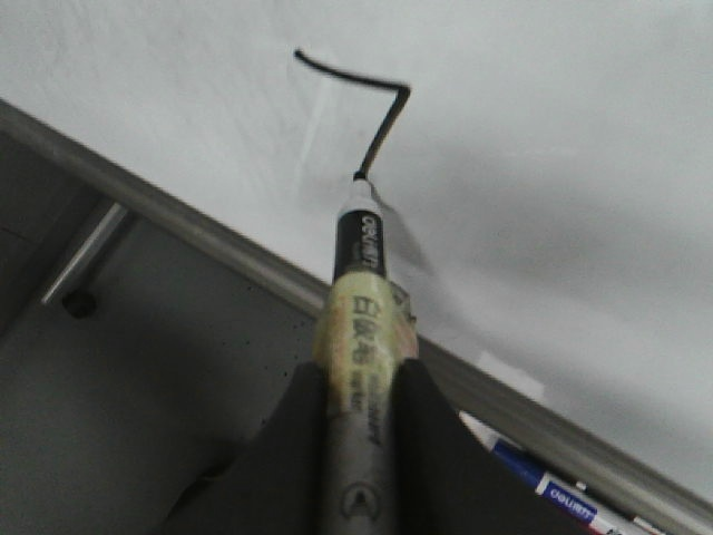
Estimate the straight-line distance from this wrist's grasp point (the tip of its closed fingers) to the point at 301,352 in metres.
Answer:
1.01

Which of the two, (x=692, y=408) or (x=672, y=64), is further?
(x=692, y=408)

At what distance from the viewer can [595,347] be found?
16.8cm

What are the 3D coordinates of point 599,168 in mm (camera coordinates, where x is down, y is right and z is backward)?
(-23, 62, -143)

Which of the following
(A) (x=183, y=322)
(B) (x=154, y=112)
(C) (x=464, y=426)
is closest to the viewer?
(C) (x=464, y=426)

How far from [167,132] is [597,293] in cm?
17.5

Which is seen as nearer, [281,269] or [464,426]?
[464,426]

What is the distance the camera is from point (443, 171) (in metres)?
0.17

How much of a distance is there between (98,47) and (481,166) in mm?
166

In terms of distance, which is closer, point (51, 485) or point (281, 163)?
point (281, 163)

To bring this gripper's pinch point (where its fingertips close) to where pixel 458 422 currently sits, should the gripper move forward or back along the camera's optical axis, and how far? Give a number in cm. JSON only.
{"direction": "back", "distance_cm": 2.6}

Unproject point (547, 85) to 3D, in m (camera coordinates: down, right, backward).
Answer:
(-0.044, 0.048, -0.140)

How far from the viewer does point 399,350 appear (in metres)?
0.12

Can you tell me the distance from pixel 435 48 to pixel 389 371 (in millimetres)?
91

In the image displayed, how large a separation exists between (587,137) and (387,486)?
10.0cm

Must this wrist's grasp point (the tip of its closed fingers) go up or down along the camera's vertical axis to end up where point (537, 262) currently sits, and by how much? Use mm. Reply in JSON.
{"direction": "up", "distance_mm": 30}

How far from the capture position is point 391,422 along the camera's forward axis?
100 mm

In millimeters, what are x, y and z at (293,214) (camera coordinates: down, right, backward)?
(-16, -26, -212)

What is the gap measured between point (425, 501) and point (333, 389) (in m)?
0.04

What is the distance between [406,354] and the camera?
12.3 cm

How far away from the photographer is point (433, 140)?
6.48 inches

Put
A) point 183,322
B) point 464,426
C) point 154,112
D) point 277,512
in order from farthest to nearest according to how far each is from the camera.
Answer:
1. point 183,322
2. point 154,112
3. point 464,426
4. point 277,512

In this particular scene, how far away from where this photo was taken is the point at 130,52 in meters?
0.22

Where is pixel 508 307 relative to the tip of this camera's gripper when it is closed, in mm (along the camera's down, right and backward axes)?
(-15, 47, -61)

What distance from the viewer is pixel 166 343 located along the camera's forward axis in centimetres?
119.1

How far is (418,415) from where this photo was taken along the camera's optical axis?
9.2cm

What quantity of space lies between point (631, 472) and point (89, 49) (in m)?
0.26
